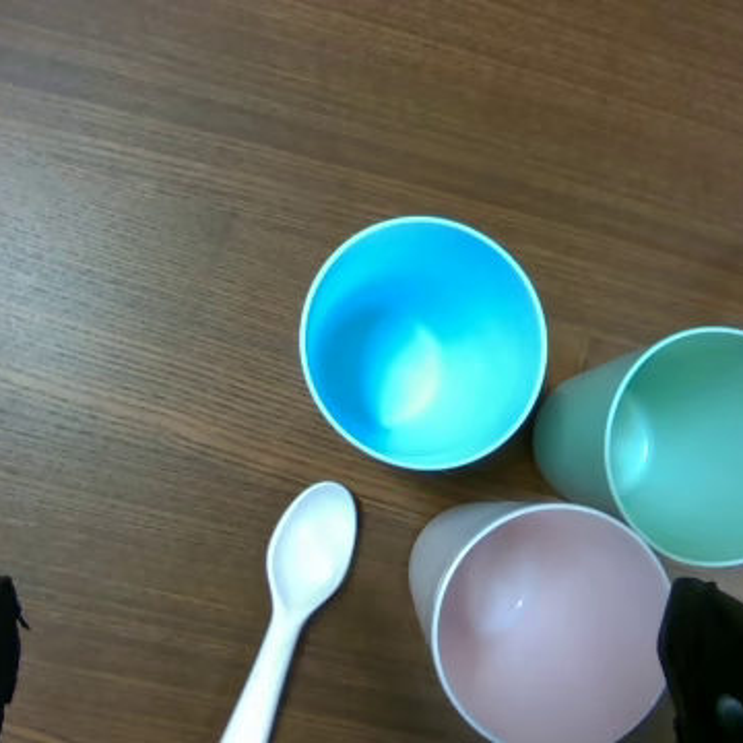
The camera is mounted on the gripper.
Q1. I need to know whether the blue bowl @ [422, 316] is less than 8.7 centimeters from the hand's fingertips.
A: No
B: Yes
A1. A

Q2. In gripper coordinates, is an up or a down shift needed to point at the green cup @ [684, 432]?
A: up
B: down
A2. B

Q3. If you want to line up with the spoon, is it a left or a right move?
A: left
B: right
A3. A

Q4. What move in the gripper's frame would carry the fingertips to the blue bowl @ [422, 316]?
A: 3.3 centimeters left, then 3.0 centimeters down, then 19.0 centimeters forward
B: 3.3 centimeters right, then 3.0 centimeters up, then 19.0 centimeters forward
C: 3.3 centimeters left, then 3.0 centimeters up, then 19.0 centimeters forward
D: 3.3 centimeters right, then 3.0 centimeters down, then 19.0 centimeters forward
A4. D

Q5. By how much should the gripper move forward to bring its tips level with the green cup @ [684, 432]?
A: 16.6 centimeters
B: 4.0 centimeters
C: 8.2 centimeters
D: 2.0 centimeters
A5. A

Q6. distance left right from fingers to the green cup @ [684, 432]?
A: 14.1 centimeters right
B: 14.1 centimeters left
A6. A

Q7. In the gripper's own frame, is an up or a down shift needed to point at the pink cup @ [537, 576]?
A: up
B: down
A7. B

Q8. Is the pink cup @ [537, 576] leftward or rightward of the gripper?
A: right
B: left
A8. A

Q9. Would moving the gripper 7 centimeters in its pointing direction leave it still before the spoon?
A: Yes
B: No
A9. A

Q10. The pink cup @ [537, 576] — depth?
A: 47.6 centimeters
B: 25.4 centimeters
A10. B

